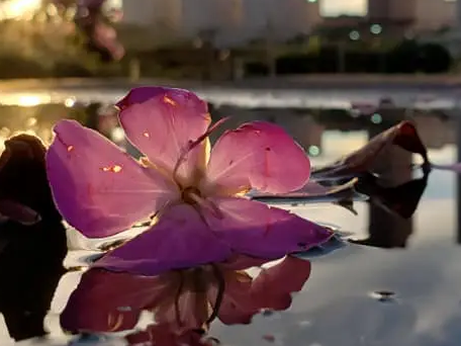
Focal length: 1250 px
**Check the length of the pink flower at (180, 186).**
2.6 inches

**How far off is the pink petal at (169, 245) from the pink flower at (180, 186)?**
0.6 inches

